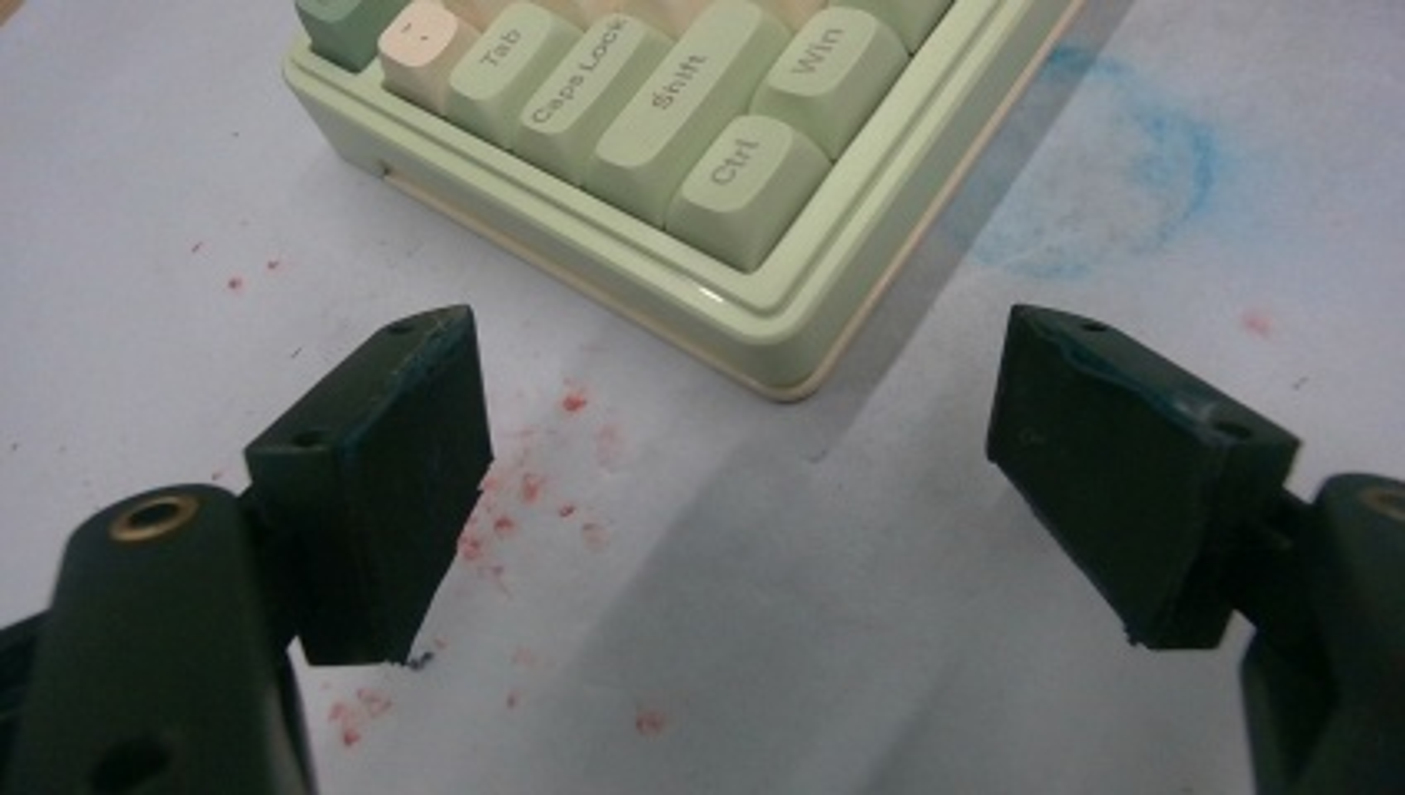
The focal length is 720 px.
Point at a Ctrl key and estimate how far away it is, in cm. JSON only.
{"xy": [753, 180], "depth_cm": 10.8}
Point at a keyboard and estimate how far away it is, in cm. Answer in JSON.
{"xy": [710, 154], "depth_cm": 11.3}
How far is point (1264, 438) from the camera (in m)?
0.07
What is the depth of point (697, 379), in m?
0.13
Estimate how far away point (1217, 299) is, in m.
0.11
